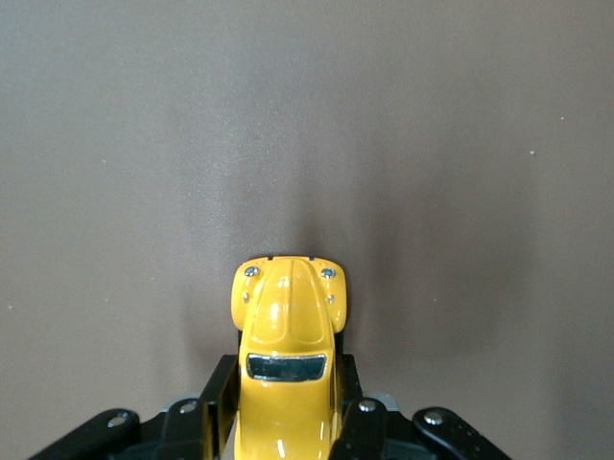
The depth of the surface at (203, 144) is 159 mm.
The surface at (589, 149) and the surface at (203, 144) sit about 164 mm from each other.
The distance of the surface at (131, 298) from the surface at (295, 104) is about 112 mm.
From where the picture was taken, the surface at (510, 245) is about 160 mm away.
